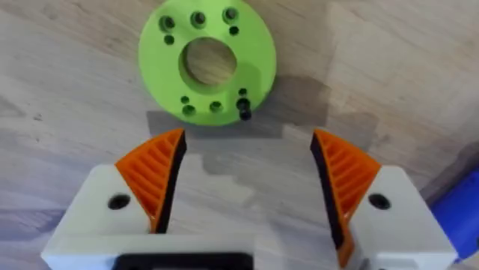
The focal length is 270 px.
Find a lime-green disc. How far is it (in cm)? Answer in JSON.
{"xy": [185, 21], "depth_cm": 16.4}
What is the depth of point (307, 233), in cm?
28.6
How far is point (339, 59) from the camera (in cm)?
19.8
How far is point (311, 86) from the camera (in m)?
0.208
